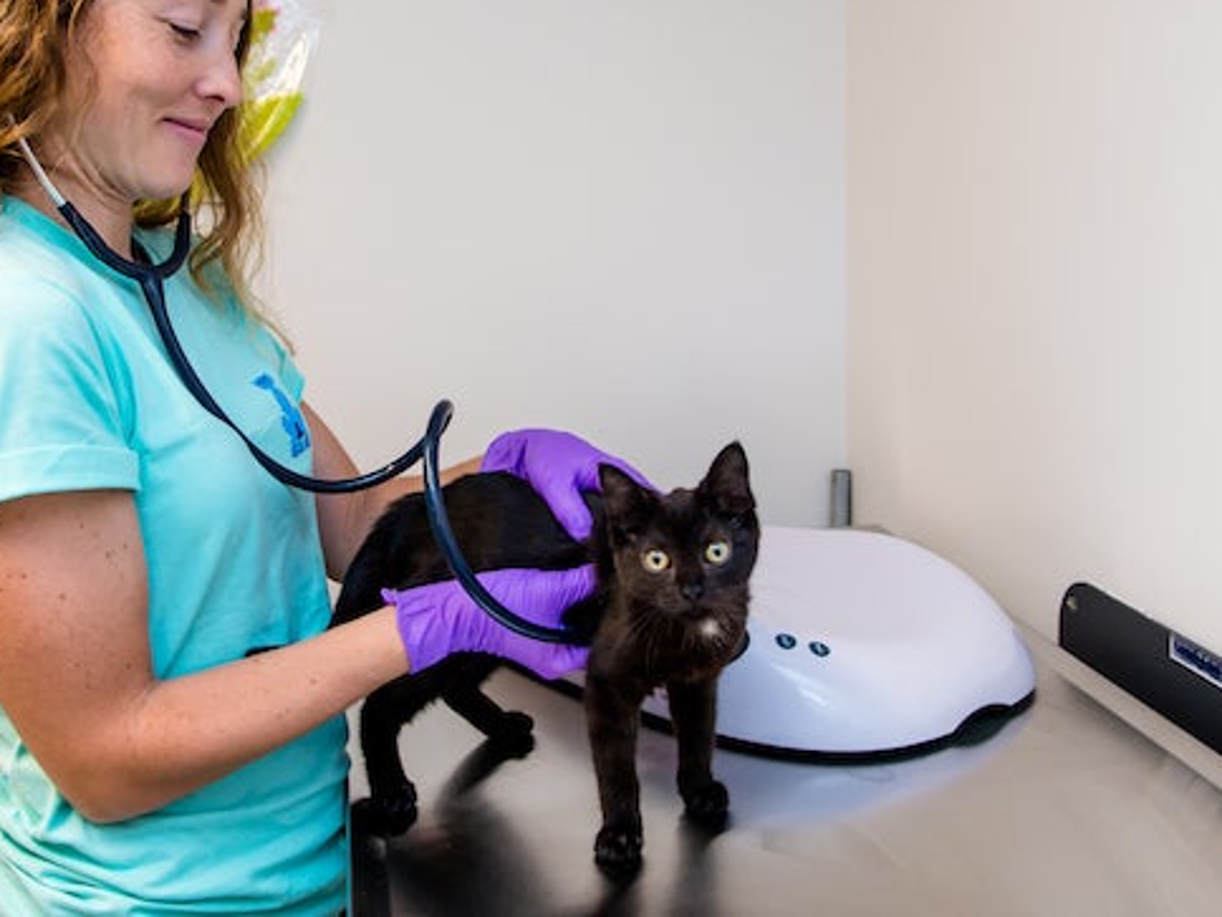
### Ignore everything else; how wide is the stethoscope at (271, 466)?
Around 0.15 m.

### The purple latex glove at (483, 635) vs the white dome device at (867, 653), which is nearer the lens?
The purple latex glove.

